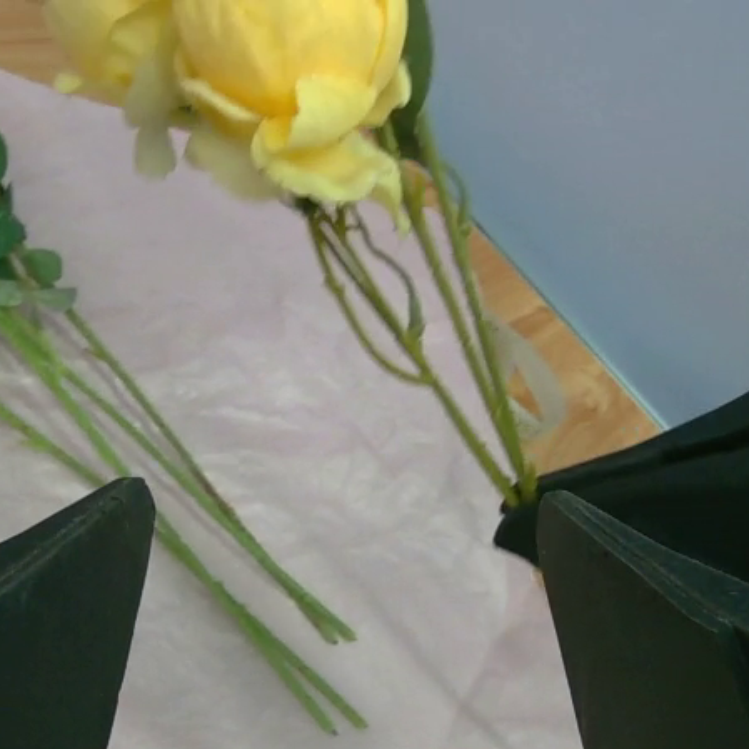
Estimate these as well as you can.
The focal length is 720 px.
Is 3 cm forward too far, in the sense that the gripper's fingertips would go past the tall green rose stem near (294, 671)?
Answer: no
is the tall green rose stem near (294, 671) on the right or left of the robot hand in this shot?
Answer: left
